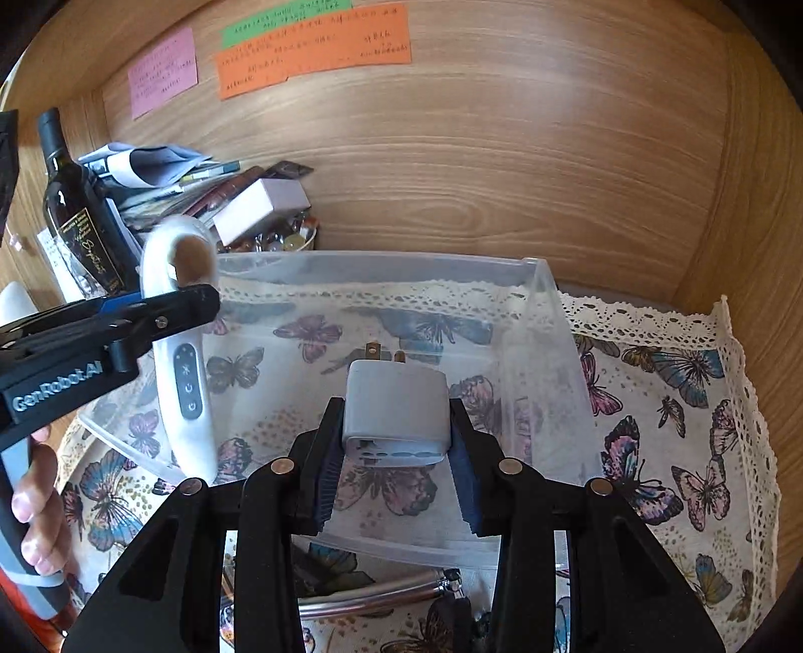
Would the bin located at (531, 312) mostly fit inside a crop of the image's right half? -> yes
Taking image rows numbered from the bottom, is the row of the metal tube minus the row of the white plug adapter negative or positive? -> negative
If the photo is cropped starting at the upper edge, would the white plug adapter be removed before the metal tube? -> yes
